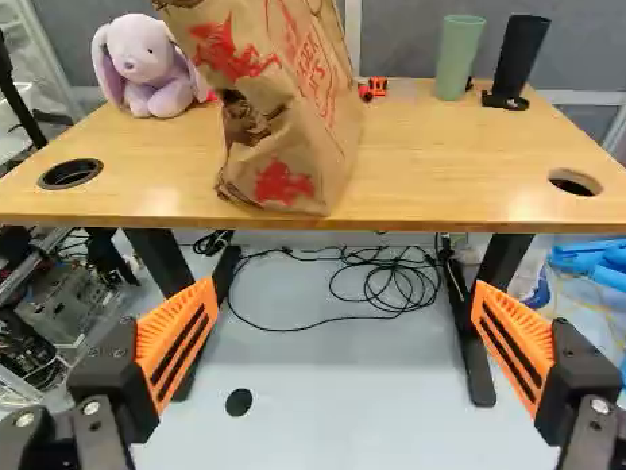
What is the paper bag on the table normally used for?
Carrying goods such as groceries or food
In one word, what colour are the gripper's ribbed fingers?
Orange
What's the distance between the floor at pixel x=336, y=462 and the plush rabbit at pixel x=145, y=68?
1.007 metres
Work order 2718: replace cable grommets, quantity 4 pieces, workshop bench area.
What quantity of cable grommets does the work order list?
4 pieces
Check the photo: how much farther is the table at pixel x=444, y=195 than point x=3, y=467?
0.379 metres
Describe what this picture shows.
A gripper with two fingers faces a wooden-topped table holding a plush rabbit, a crumpled paper bag and two cups, with black cables on the floor beneath.
